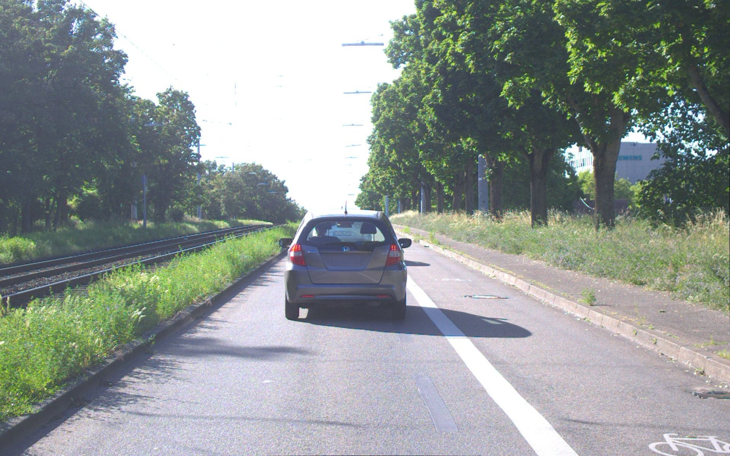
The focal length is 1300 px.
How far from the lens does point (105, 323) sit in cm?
1203

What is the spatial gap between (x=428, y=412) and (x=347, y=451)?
1.56 metres

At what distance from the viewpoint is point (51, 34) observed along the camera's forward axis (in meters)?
63.0

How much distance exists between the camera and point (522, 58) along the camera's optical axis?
3086cm

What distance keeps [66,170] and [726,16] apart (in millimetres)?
55347

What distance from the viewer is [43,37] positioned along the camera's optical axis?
62426 millimetres

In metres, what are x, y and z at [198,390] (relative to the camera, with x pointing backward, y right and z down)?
(-10.82, -1.36, 1.38)

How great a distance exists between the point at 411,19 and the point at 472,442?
204ft

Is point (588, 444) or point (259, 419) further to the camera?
point (259, 419)

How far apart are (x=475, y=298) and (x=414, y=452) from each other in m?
13.7

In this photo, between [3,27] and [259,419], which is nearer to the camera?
[259,419]

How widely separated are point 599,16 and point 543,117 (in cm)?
2242

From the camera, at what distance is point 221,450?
26.4 feet

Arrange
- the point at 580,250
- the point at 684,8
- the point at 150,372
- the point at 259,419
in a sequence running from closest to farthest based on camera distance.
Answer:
the point at 259,419
the point at 150,372
the point at 684,8
the point at 580,250

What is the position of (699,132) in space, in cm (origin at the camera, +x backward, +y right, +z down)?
(-4049, 1045, -280)

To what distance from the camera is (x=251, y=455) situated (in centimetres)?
796

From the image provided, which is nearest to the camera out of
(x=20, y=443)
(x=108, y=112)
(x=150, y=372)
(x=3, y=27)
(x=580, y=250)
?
(x=20, y=443)

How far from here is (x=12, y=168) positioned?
63163 millimetres

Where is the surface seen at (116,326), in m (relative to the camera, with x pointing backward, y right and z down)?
(-12.58, -2.37, 0.99)

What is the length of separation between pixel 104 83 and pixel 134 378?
64.3m

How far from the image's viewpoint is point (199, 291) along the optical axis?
60.5 ft

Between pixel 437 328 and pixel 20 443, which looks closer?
pixel 20 443

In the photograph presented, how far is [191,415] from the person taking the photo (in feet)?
30.9
